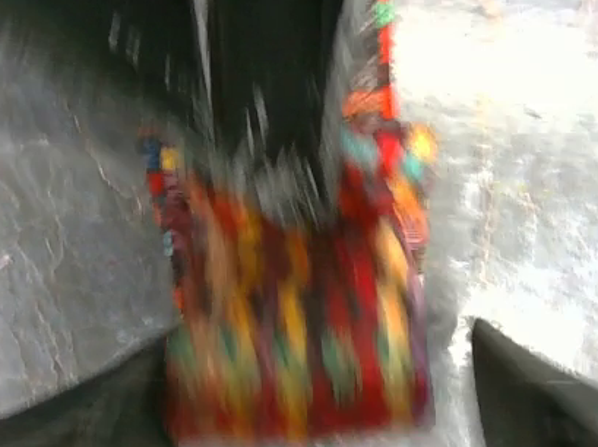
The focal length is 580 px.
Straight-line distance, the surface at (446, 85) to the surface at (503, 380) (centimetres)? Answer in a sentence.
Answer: The direct distance between the surface at (446, 85) and the surface at (503, 380) works out to 7.8 cm.
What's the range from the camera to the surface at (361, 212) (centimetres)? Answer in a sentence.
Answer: The distance from the camera to the surface at (361, 212) is 12.1 cm.
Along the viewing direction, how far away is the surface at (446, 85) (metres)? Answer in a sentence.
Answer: Measured from the camera, the surface at (446, 85) is 0.152 m away.
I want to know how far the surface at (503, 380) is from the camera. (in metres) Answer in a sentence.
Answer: The surface at (503, 380) sits 0.115 m from the camera.
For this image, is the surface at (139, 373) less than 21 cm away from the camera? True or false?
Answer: true
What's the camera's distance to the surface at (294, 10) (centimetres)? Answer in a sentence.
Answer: The surface at (294, 10) sits 9.8 cm from the camera.
